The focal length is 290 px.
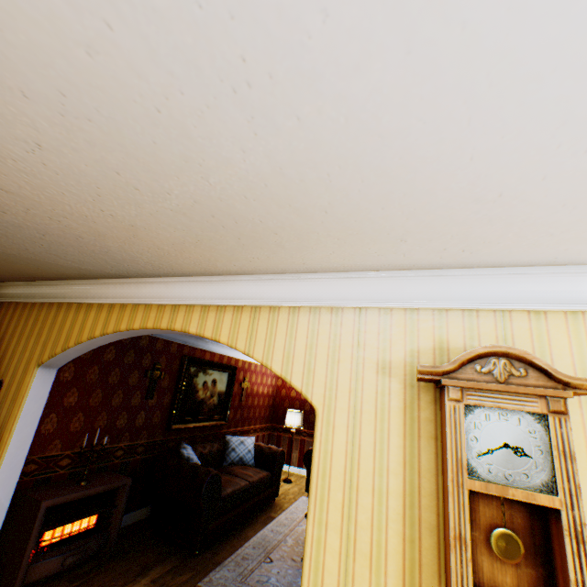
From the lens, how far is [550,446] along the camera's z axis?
3.92ft

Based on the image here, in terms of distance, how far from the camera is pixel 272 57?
0.75 meters

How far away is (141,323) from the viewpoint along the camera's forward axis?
268cm

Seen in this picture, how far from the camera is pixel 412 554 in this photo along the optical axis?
4.87ft

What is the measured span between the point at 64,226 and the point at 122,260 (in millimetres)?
495

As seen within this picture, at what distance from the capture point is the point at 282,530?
5.15 metres

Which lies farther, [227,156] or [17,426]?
[17,426]

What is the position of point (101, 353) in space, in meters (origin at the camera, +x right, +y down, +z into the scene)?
(-2.87, 0.90, 4.38)

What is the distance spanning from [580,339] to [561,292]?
258 millimetres

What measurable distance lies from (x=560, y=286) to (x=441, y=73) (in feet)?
4.77

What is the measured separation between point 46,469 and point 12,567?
922mm

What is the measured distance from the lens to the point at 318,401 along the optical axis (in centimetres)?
189

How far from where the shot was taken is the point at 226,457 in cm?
640

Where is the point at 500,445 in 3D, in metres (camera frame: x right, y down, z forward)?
(0.89, 0.65, 1.26)

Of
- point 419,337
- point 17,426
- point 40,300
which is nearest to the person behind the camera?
point 419,337

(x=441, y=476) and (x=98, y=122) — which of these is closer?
(x=98, y=122)

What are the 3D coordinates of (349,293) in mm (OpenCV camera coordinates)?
(385, 3, 2004)

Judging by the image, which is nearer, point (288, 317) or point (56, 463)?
point (288, 317)

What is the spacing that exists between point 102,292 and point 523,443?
11.2 ft

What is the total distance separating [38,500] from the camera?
3279mm

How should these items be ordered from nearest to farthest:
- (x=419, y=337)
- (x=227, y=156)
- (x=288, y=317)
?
(x=227, y=156) → (x=419, y=337) → (x=288, y=317)

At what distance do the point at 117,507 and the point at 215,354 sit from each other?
10.7 ft

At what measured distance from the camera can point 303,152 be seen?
3.39ft
